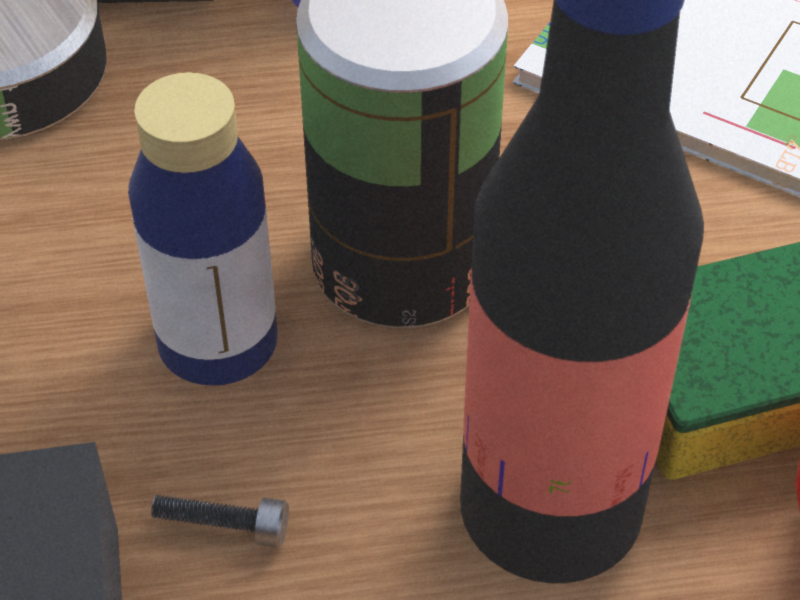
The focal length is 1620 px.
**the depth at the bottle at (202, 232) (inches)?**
About 19.7 inches.

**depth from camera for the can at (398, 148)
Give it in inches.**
About 19.8 inches.

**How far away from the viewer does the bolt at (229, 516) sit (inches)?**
About 20.3 inches.

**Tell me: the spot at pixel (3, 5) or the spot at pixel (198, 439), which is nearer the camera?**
The spot at pixel (198, 439).

